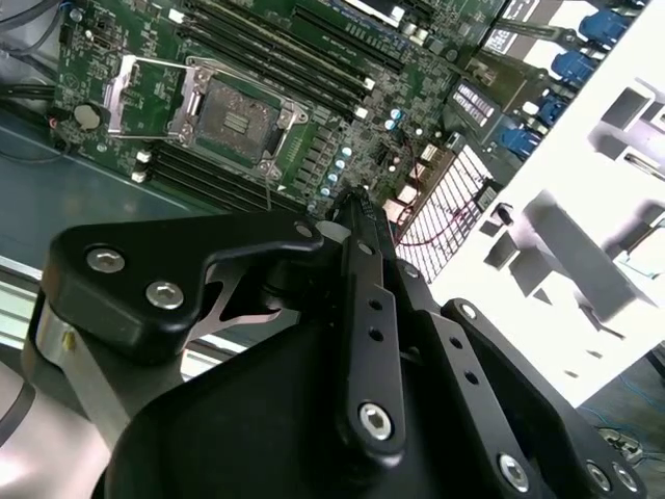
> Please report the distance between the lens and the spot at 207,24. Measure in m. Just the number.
0.299
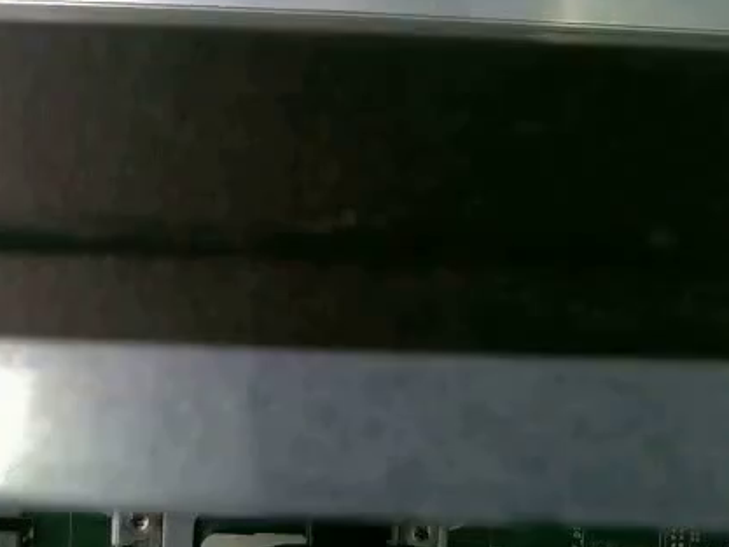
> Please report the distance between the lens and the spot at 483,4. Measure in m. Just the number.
0.202
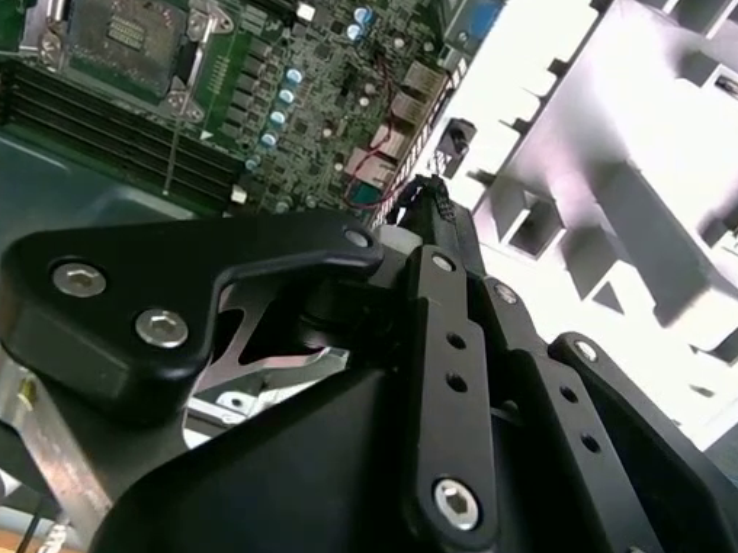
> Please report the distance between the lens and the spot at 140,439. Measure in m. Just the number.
0.074
